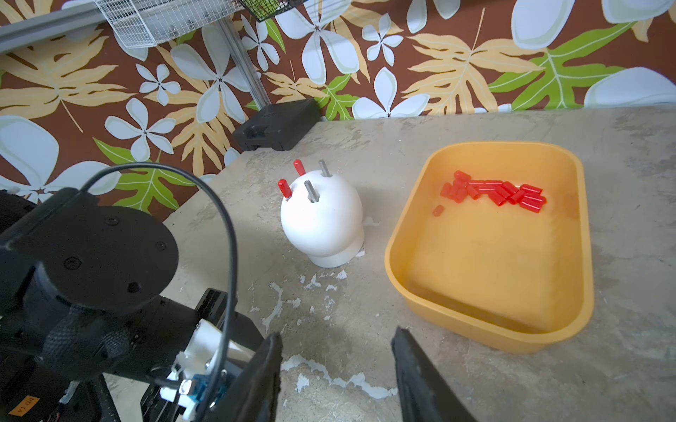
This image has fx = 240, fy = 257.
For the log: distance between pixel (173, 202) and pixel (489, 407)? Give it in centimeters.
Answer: 81.3
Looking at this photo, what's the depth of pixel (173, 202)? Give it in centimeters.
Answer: 70.3
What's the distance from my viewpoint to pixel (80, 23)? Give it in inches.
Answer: 19.1
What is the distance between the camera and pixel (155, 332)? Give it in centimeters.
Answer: 17.9
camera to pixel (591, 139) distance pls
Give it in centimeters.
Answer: 35.7
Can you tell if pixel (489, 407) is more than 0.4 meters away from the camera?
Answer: No
